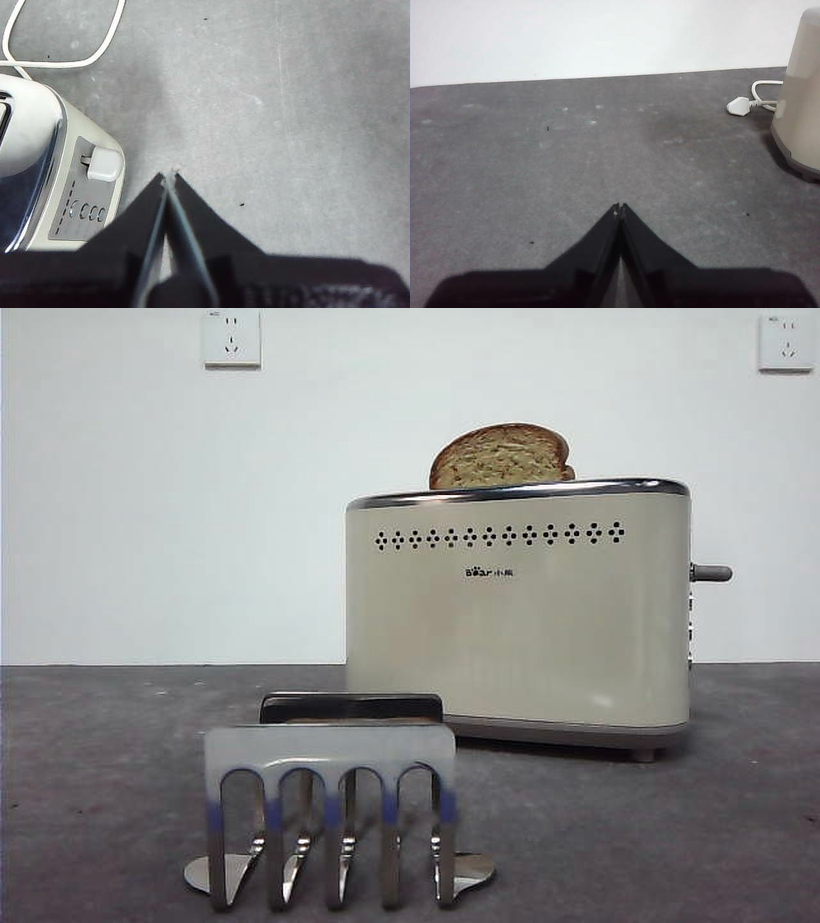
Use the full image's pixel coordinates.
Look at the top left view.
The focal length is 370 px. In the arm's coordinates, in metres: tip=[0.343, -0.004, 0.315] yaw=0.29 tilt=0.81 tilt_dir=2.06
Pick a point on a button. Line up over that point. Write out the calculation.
Button: at (105, 164)
Spot straight below the gripper: (227, 242)
Gap right in the image ≈ -0.091 m
Gap up in the image ≈ 0.052 m
Image right, in the arm's axes = (cos(yaw), sin(yaw)) = (cos(0.29), sin(0.29)) = (0.958, 0.286)
Image up, in the arm's axes = (-sin(yaw), cos(yaw)) = (-0.286, 0.958)
Move = gap right * image right + gap up * image up = -0.091 * (0.958, 0.286) + 0.052 * (-0.286, 0.958) = (-0.102, 0.024) m
Goal = tip + move = (0.343, -0.004) + (-0.102, 0.024) = (0.241, 0.020) m
Length of the move = sqrt((-0.102)^2 + 0.024^2) = 0.105 m
Lined up before the move (within 0.02 m)? 0.105 >= 0.02, so no
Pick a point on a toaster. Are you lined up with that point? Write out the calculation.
Toaster: at (27, 176)
Spot straight below the gripper: (227, 242)
Gap right in the image ≈ -0.134 m
Gap up in the image ≈ 0.034 m
Image right, in the arm's axes = (cos(yaw), sin(yaw)) = (cos(0.29), sin(0.29)) = (0.958, 0.286)
Image up, in the arm's axes = (-sin(yaw), cos(yaw)) = (-0.286, 0.958)
Move = gap right * image right + gap up * image up = -0.134 * (0.958, 0.286) + 0.034 * (-0.286, 0.958) = (-0.138, -0.006) m
Goal = tip + move = (0.343, -0.004) + (-0.138, -0.006) = (0.205, -0.010) m
Length of the move = sqrt((-0.138)^2 + (-0.006)^2) = 0.138 m
Lined up (within 0.02 m)? 0.138 >= 0.02, so no
